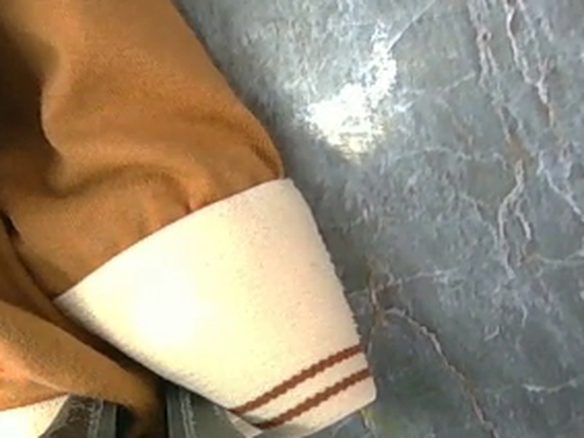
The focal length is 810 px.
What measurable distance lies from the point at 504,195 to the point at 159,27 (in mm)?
57

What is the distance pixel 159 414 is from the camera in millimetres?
121

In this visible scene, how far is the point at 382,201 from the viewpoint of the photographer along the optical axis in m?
0.132

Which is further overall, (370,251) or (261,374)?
(370,251)

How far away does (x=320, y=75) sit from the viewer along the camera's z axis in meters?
0.129

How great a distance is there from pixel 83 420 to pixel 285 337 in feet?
0.100

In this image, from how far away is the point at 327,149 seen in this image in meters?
0.133

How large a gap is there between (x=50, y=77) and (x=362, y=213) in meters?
0.054

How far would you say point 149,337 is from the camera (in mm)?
115

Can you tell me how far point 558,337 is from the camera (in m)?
0.129

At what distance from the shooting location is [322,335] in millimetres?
117

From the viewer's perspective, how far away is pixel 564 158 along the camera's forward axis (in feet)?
0.398

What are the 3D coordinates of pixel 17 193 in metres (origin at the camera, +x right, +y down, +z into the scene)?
(-0.043, -0.004, 0.122)

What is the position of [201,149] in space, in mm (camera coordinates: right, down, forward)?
(-14, -10, 120)

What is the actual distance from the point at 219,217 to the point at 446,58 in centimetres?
4.0

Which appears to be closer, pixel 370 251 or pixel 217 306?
pixel 217 306

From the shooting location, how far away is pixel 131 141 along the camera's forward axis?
0.118 m

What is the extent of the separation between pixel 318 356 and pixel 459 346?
3.0cm

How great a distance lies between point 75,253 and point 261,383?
0.109ft

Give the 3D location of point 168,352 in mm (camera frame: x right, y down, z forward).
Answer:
(-18, 19, 115)
